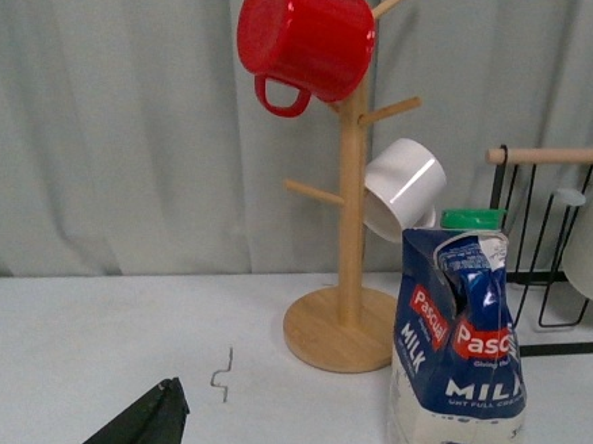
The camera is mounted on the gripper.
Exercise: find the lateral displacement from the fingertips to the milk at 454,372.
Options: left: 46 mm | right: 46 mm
right: 46 mm

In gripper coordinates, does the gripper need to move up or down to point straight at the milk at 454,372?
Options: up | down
down

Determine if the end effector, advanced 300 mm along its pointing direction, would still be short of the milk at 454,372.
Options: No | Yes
No

